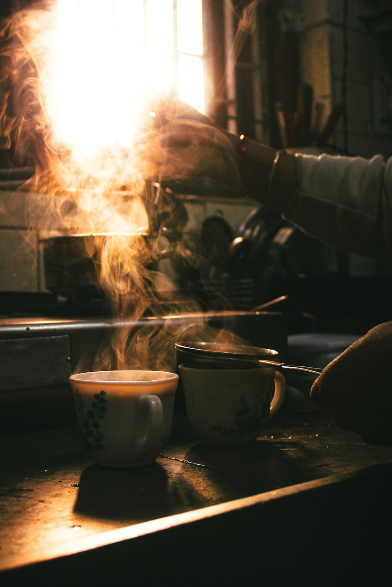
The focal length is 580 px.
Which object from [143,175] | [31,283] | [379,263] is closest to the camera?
[143,175]

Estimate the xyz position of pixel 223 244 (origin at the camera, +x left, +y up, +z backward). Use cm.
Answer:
(-9, 17, -197)

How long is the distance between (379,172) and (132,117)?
20.9 inches

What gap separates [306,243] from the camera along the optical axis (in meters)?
1.98

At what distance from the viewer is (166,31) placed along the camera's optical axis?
2.12 meters

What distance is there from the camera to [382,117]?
263 cm

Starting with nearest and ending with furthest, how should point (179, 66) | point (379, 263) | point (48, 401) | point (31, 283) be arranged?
point (48, 401) < point (31, 283) < point (179, 66) < point (379, 263)

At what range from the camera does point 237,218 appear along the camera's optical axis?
216 cm

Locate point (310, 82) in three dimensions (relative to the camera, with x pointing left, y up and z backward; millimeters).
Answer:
(-498, 918, -2508)

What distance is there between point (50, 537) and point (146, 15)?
79.0 inches

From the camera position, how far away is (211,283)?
153 cm

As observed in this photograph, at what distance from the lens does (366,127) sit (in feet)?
8.48

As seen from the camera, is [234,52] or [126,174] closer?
[126,174]

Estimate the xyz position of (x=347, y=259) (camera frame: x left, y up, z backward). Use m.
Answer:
(-0.63, 0.14, -2.41)

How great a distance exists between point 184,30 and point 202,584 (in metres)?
2.15

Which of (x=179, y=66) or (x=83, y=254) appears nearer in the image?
(x=83, y=254)

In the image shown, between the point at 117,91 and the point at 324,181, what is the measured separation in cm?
79

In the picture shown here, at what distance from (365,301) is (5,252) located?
107cm

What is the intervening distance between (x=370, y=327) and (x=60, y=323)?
1163 mm

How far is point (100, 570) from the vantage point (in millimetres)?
383

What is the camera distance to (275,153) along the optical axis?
1281mm

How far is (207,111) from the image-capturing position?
224 centimetres

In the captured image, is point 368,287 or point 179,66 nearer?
point 368,287
